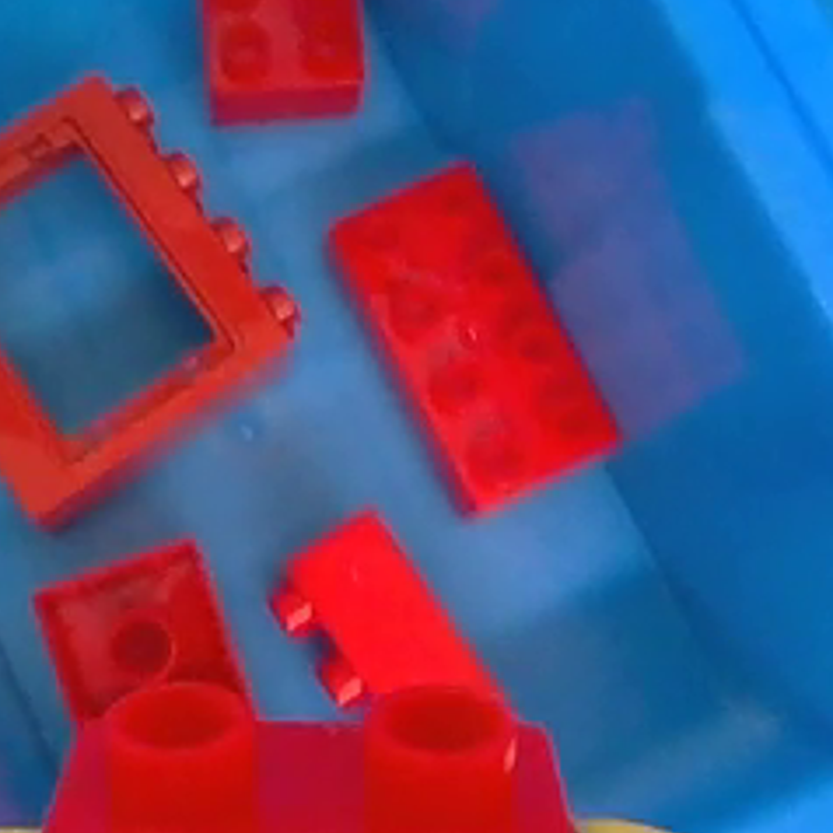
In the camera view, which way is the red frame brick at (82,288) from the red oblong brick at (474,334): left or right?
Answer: left
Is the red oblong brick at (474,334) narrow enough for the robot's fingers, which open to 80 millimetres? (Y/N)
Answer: Y
